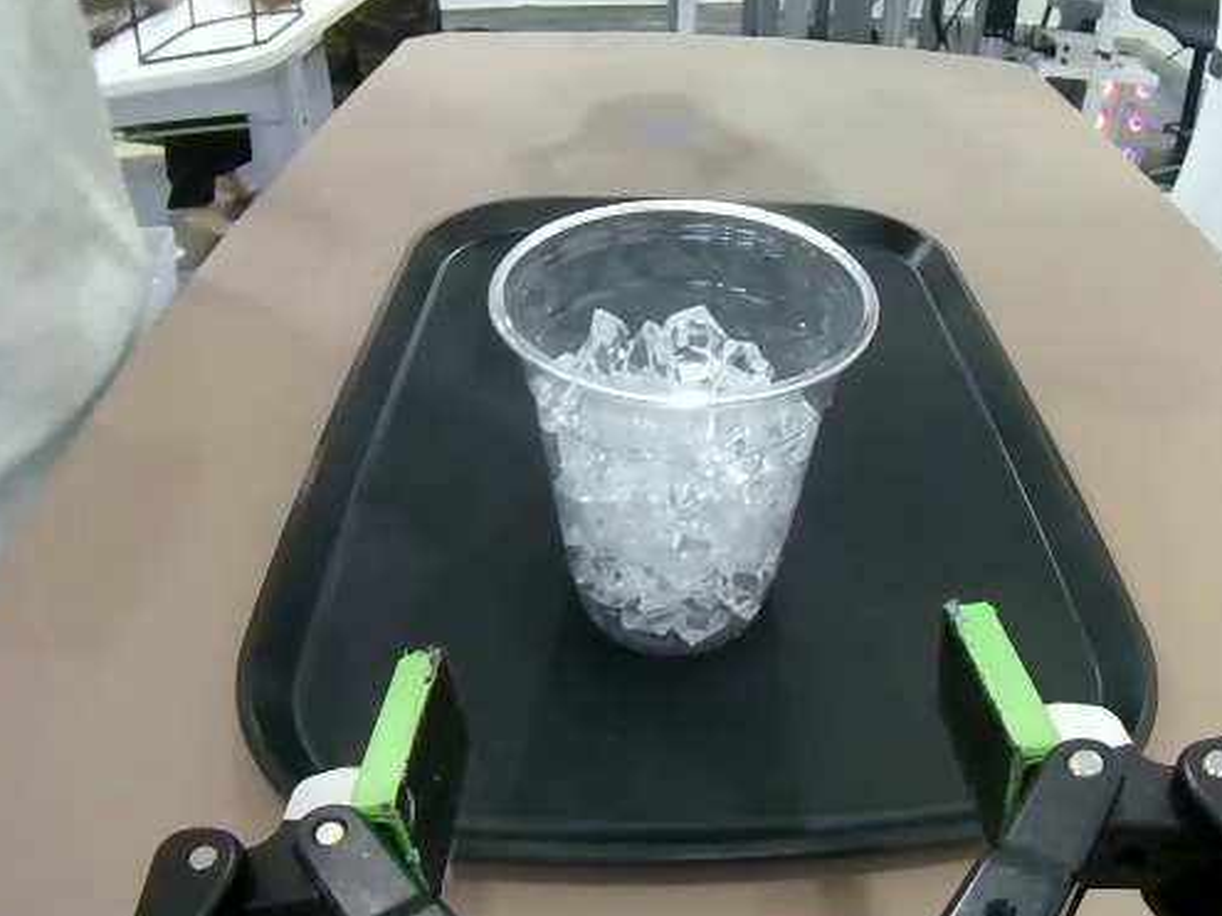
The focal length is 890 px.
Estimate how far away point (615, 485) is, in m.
0.208
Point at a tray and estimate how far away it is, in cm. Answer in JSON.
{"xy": [793, 741], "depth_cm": 23.0}
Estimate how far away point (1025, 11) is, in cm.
235.1
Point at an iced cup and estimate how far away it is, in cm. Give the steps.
Pixel: (682, 334)
Edge pixels: (651, 203), (770, 583)
Size in the image = sqrt((770 - 651)**2 + (583 - 203)**2) = 398 px
Real size ~ 11.1 cm
Distance from the camera = focal length * real size / size in the image = 890 * 11.1 / 398 = 24.8 cm
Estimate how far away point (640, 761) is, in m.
0.223
